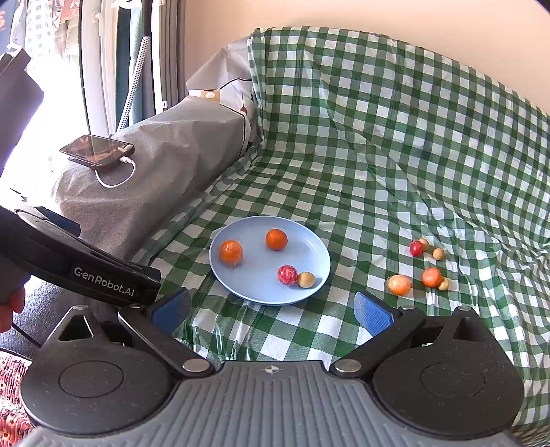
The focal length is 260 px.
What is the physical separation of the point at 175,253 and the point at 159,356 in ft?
1.21

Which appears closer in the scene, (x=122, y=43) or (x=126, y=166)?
(x=126, y=166)

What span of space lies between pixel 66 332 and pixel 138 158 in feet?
1.27

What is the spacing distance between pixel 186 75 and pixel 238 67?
1.387ft

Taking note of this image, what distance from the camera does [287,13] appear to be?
673 mm

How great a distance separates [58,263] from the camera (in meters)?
0.09

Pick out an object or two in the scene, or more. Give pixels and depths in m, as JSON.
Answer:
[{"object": "checked cloth", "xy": [377, 155], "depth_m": 0.630}, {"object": "red fruit", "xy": [287, 274], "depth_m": 0.380}, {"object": "blue plate", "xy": [319, 254], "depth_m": 0.436}]

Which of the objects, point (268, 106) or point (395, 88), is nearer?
point (395, 88)

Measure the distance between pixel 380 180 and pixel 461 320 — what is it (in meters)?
0.62

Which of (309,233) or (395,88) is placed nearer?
(309,233)

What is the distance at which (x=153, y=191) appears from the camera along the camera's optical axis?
378 mm

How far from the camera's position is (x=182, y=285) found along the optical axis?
0.37m

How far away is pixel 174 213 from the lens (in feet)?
1.50

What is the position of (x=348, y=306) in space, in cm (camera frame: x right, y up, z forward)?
(11.3, -11.5, 37.0)

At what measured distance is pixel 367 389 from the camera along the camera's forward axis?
4.8cm

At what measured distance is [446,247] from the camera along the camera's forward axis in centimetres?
49.9

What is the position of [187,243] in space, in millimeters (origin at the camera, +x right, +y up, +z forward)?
(-152, -22, 435)

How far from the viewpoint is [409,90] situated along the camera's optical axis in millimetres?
568
